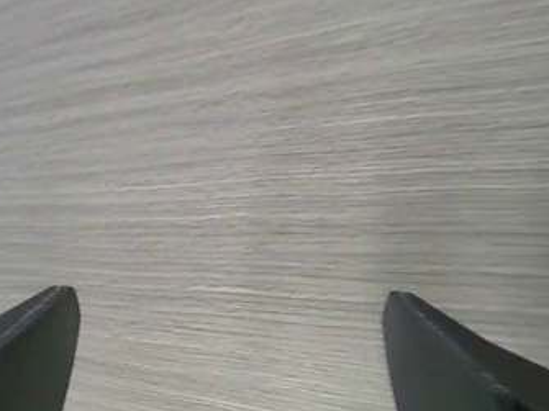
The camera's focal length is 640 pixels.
Of the surface at column 523, row 275 and the surface at column 230, row 365, the one farther from the camera is the surface at column 230, row 365.
The surface at column 228, row 267 has a depth from the camera of thirty-one centimetres.
Measured from the camera, the farther of the surface at column 484, row 195 and the surface at column 159, row 236 is the surface at column 159, row 236.
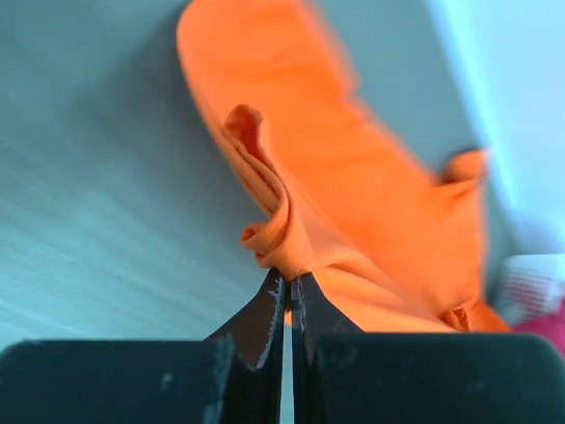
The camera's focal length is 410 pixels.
Of the surface at column 196, row 291 and the surface at column 530, row 32, the one farther from the camera is the surface at column 530, row 32.
The surface at column 149, row 71 has a depth from the camera of twenty-five centimetres.
Measured from the camera, the farther of the surface at column 227, row 405 and the surface at column 317, row 196 is the surface at column 317, row 196.
